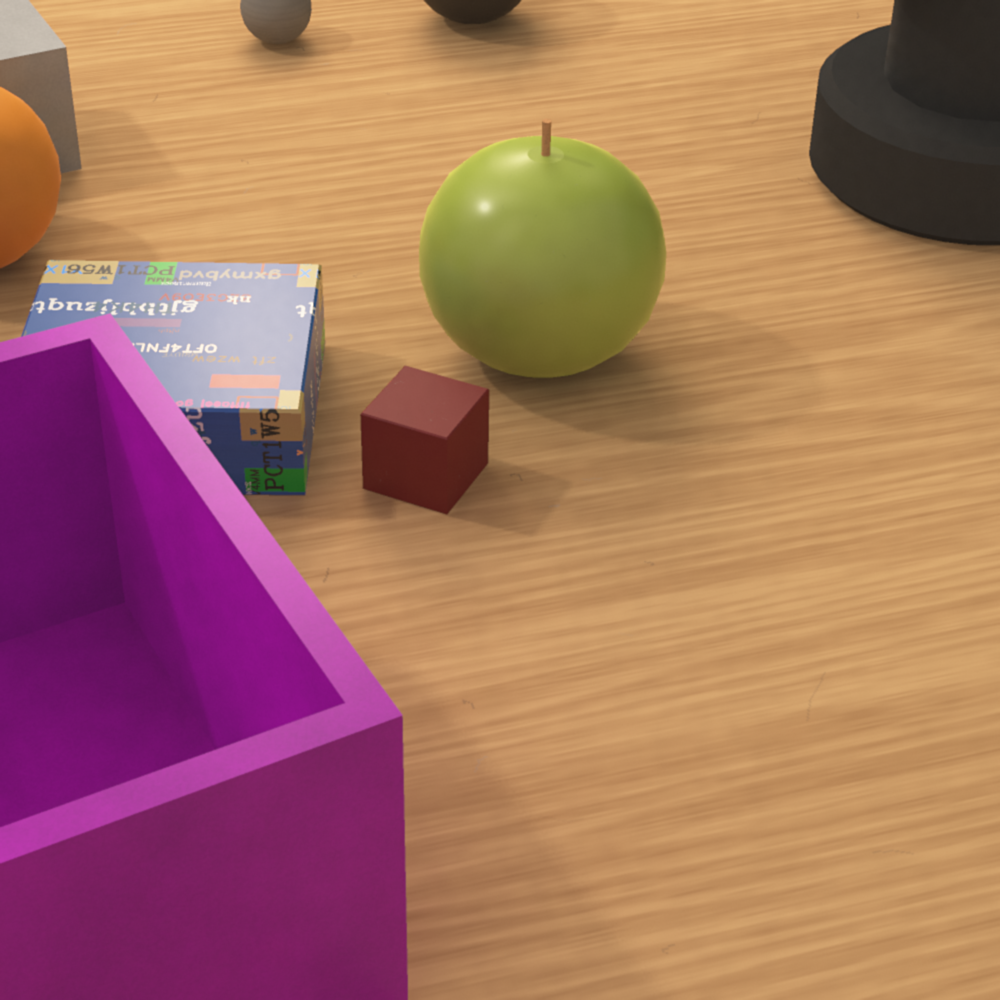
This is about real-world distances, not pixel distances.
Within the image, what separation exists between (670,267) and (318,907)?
1.011 feet

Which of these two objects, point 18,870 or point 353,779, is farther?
point 353,779

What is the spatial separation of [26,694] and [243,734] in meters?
0.069

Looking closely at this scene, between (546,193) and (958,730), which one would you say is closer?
(958,730)

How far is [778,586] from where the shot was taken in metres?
0.500

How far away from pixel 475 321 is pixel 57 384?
137mm

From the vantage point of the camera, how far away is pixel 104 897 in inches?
13.20

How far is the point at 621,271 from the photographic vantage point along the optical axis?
1.757 ft

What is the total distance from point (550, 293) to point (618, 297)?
2.0 cm

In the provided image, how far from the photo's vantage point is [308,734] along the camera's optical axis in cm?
34.3

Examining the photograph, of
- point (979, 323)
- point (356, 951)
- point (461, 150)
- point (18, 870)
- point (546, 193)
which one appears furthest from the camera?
point (461, 150)

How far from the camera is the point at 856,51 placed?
666 millimetres

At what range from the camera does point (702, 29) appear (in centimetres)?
75.9

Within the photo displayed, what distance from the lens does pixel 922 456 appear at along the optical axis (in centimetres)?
54.5

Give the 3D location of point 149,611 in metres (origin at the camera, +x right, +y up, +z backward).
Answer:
(-0.082, -0.026, -0.466)

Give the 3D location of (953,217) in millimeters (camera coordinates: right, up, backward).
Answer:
(143, 89, -626)

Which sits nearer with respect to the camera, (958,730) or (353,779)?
(353,779)

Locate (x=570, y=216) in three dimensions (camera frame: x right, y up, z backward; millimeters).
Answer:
(19, 76, -530)

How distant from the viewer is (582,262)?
0.530 meters

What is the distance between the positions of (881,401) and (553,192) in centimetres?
11.4

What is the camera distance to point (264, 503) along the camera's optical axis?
52.4 cm

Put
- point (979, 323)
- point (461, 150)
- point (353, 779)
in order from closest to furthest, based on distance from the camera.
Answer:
point (353, 779) → point (979, 323) → point (461, 150)

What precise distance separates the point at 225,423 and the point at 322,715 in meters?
0.179
